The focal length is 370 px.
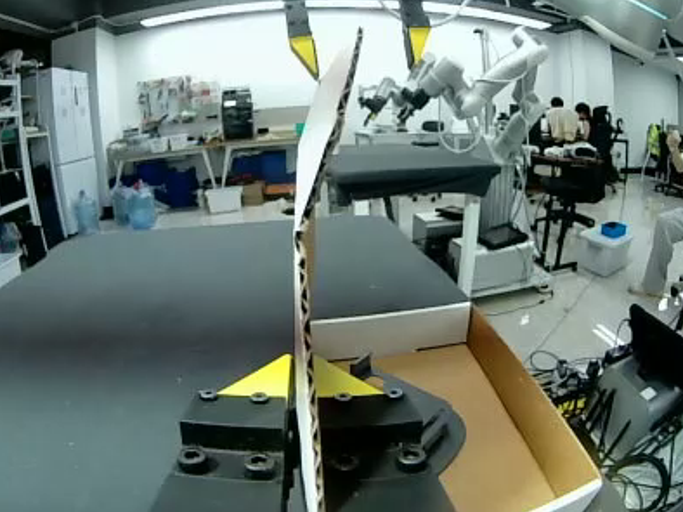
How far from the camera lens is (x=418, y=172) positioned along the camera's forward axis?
1.332 m

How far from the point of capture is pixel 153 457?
18.9cm

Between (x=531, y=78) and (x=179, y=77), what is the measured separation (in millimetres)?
4539

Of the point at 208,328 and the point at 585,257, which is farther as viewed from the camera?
the point at 585,257

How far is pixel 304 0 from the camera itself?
263 millimetres

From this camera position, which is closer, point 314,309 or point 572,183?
point 314,309

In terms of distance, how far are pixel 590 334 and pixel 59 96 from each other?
4996 mm

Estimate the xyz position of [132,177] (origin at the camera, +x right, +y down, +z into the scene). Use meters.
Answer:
(-2.620, -0.956, 4.000)

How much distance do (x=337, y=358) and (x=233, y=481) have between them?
0.231 meters

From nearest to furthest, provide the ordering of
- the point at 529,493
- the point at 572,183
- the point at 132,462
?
the point at 529,493, the point at 132,462, the point at 572,183

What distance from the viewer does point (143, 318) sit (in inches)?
13.96

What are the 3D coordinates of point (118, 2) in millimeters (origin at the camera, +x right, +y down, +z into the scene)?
(-2872, -3317, 3289)

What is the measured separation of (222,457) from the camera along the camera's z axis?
0.070 m

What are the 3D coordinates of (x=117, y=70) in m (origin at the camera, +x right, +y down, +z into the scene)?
(-3.182, -2.636, 4.028)

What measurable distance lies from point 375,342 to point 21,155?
3.849m

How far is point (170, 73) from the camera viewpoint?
4.210m

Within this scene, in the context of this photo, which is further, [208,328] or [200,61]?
[200,61]

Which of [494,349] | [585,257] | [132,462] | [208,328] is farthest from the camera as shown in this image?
[585,257]

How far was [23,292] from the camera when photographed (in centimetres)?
39.6

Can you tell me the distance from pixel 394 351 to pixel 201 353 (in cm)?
16.6

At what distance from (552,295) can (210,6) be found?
4748mm

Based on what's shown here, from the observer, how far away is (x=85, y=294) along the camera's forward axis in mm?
403

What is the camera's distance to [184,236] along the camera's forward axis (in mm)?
635
